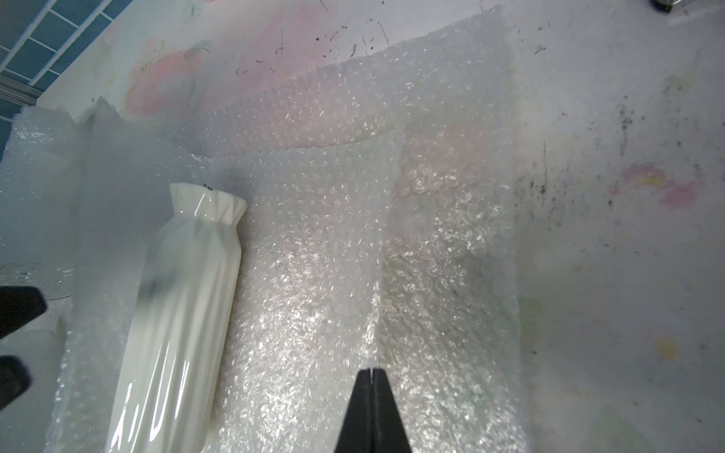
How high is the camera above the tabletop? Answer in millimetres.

~159 mm

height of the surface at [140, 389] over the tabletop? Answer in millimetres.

~53 mm

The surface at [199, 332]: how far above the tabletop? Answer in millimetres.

~37 mm

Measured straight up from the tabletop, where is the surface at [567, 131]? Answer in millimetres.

~0 mm

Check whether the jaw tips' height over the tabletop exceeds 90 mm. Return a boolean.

False

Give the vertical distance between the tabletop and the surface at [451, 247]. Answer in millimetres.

~0 mm

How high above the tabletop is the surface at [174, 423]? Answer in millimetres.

~41 mm

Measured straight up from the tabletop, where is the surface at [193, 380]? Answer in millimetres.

~34 mm

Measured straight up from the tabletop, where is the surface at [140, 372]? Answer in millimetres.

~54 mm

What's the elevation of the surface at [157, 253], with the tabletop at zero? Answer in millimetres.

~55 mm

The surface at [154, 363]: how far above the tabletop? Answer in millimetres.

~51 mm

